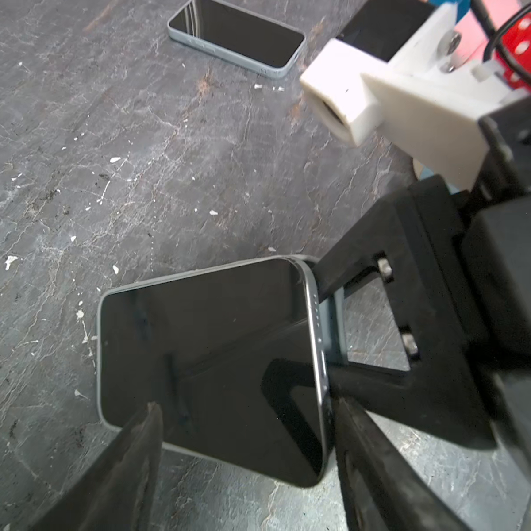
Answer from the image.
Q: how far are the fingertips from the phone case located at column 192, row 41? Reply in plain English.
The Euclidean distance from the gripper fingertips to the phone case located at column 192, row 41 is 36.6cm.
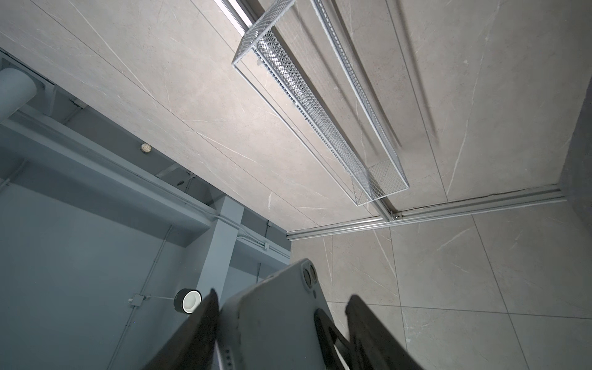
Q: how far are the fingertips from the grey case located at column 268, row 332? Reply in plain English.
The Euclidean distance from the gripper fingertips to the grey case is 3.0cm.
